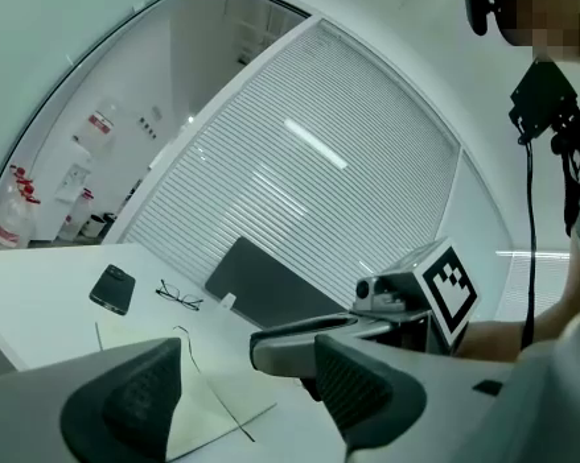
**quick q: the surface at [307, 107] under 60 cm from the cam? Return a boolean.**
False

**If I'm looking through this camera, how far away is the surface at [73, 268]? Roughly is fine.**
The camera sees the surface at [73, 268] at a depth of 22 cm.

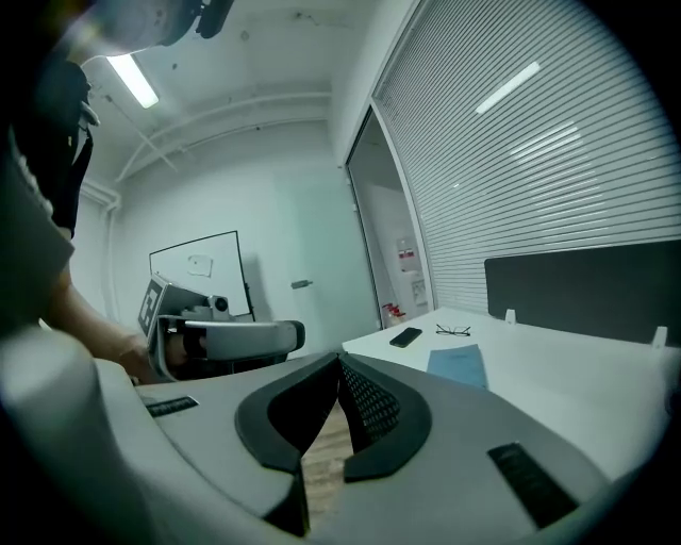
**quick q: the surface at [225, 176] under 100 cm from the cam? Return a boolean.**
False

**If I'm looking through this camera, how far away is the surface at [445, 340]? Roughly is fine.**
The camera sees the surface at [445, 340] at a depth of 49 cm.

